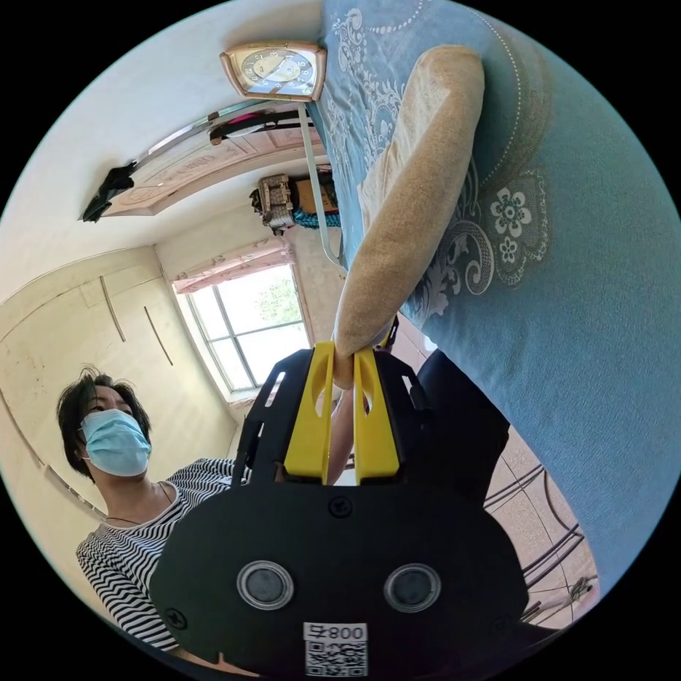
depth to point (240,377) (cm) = 367
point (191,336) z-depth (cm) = 293
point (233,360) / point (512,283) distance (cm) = 398
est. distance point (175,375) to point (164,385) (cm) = 28
